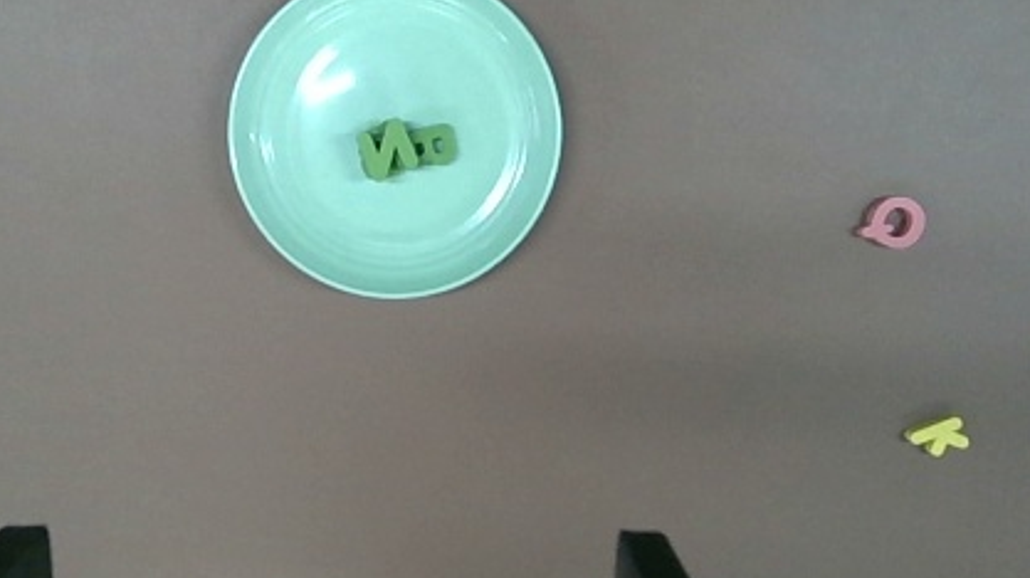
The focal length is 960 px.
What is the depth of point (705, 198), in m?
0.60
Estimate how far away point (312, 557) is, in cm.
63.2
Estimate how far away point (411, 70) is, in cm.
59.2
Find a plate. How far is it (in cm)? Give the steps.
Pixel: (411, 50)
Edge pixels: (228, 130), (559, 130)
Size in the image = 559 - 228 = 331 px
Physical size ~ 19.9 cm
Distance = focal length * physical size / size in the image = 960 * 19.9 / 331 = 57.7 cm
